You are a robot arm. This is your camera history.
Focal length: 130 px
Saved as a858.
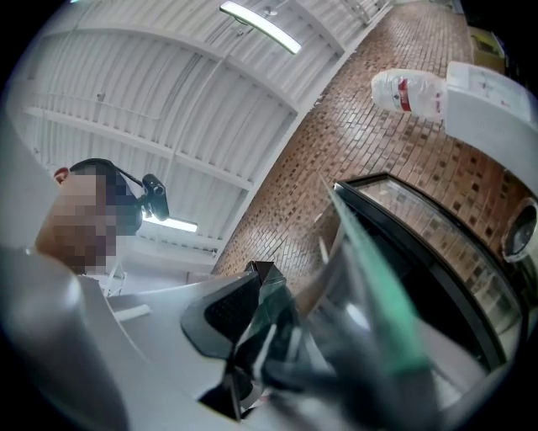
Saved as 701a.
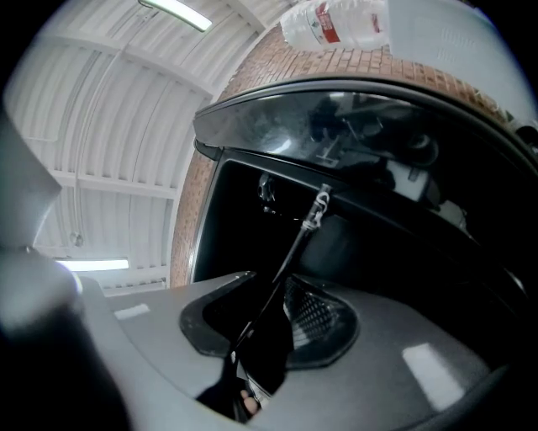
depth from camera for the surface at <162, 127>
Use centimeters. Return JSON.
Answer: {"answer_cm": 115}
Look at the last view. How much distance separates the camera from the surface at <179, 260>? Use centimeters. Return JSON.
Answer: {"answer_cm": 132}
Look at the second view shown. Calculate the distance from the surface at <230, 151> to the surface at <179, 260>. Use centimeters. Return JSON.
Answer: {"answer_cm": 170}
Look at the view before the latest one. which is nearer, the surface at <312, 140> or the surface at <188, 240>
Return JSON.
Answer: {"answer": "surface at <312, 140>"}
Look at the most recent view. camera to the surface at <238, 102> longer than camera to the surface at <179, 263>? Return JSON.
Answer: {"answer": false}
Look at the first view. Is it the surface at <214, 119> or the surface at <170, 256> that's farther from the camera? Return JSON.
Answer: {"answer": "surface at <170, 256>"}
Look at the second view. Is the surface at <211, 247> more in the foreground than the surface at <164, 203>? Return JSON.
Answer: {"answer": true}
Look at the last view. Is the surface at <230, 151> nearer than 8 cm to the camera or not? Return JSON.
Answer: {"answer": false}
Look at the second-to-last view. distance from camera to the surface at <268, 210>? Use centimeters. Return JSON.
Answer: {"answer_cm": 155}
